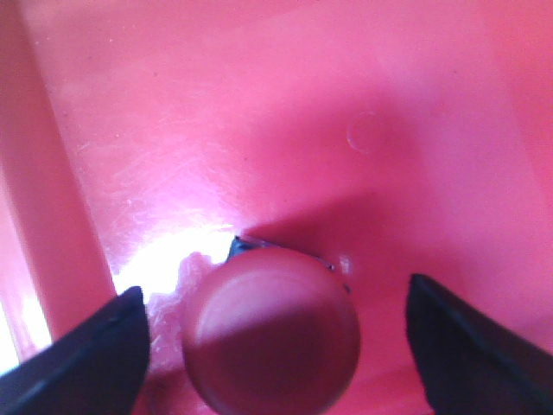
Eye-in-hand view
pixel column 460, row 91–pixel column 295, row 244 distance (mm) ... 90
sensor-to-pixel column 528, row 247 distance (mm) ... 168
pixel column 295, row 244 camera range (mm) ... 166
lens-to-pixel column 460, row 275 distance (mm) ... 167
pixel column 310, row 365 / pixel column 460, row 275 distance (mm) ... 104
